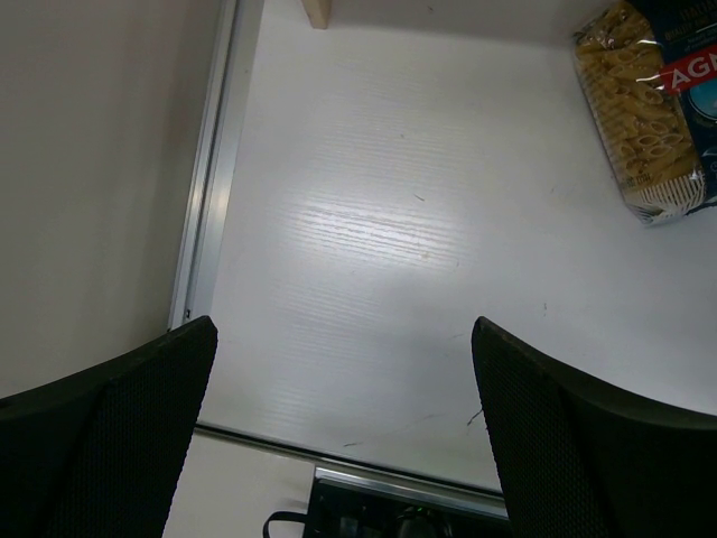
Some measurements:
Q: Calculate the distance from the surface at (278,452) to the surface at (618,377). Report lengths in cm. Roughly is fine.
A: about 31 centimeters
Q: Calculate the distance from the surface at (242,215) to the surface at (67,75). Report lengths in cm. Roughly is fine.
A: about 24 centimeters
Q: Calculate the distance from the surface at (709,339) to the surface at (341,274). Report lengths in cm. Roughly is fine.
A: about 32 centimeters
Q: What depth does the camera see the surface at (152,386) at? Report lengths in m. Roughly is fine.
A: about 0.10 meters
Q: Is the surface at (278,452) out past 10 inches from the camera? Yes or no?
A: yes
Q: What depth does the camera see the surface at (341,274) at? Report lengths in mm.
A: about 403 millimeters
